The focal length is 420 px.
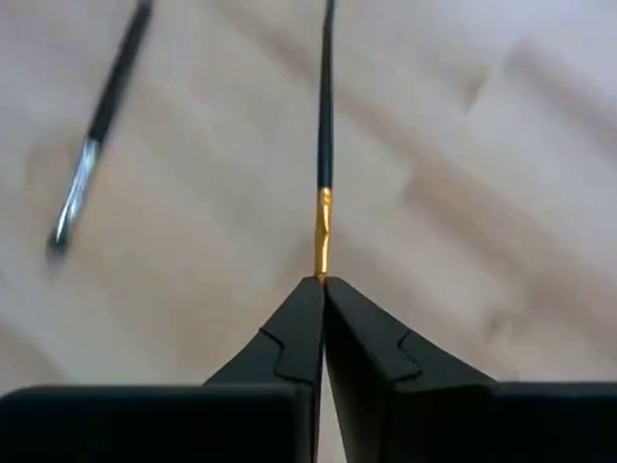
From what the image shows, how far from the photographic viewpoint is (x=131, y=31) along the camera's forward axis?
8.05 inches

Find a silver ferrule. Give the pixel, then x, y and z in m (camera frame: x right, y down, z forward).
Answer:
(77,185), at (-0.112, -0.022, 0.198)

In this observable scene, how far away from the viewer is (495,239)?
20.3 centimetres

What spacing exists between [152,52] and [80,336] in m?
0.143

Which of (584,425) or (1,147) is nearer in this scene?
(584,425)

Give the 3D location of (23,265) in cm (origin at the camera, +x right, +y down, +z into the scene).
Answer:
(-13.7, 1.6, 19.4)

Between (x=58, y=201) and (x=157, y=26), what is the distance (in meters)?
0.100

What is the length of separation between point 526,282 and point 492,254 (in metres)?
0.020

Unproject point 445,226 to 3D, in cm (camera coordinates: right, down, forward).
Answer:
(6.5, -0.2, 20.2)

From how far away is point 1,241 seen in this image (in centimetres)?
19.5

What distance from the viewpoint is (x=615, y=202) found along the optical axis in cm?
20.6

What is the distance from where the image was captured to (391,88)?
207 millimetres

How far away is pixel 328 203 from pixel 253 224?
0.037 meters

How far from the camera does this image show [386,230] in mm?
201

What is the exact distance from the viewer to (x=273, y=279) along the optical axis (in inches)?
7.79

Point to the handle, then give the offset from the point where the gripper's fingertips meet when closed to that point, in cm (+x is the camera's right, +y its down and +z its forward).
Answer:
(327, 89), offset (0.3, -8.8, 9.6)

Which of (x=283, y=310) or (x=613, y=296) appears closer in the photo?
(x=283, y=310)

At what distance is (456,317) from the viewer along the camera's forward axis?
0.654ft

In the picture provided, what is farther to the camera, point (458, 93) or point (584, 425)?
point (458, 93)
